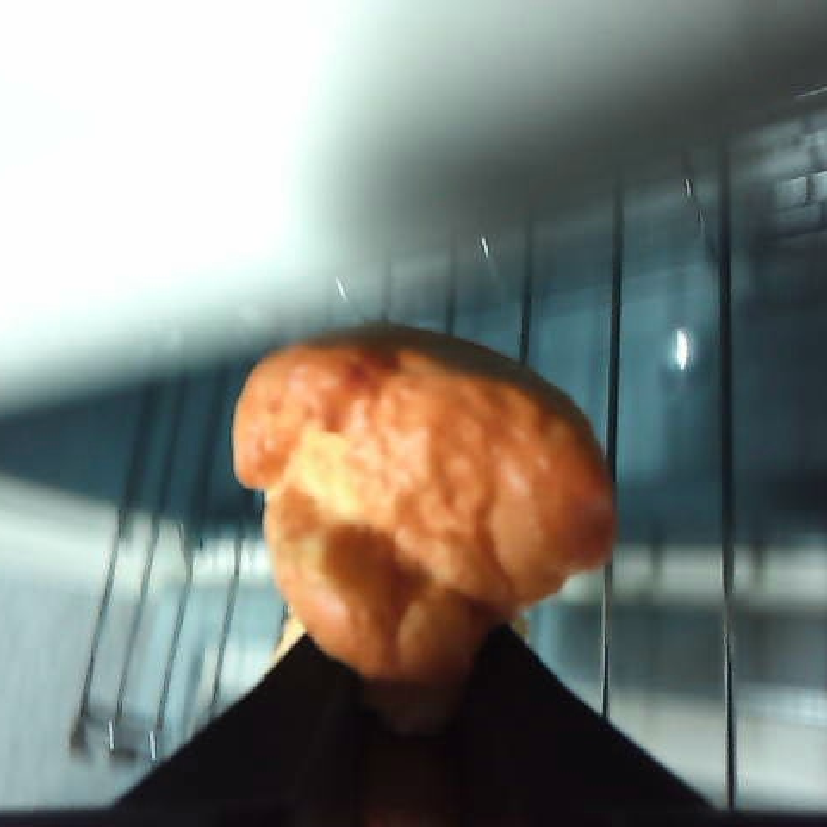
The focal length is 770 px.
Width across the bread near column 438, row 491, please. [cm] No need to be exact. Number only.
4
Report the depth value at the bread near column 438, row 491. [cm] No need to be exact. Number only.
9
